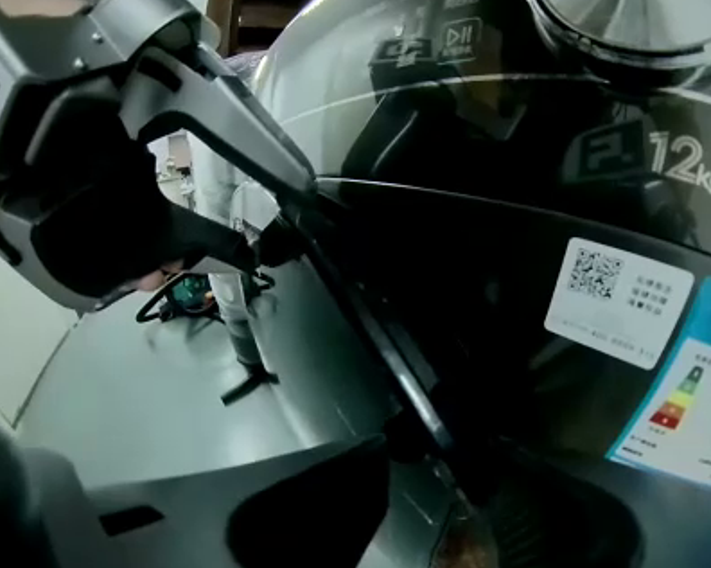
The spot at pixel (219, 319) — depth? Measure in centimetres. Approximately 142.9 cm.
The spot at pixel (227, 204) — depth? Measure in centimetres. Approximately 84.4 cm.
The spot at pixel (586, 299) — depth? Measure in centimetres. Approximately 6.0 cm.
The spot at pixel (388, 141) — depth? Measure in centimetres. Approximately 11.5 cm.
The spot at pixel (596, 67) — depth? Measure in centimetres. Approximately 4.2 cm.
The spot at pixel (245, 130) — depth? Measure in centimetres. Approximately 11.9 cm.
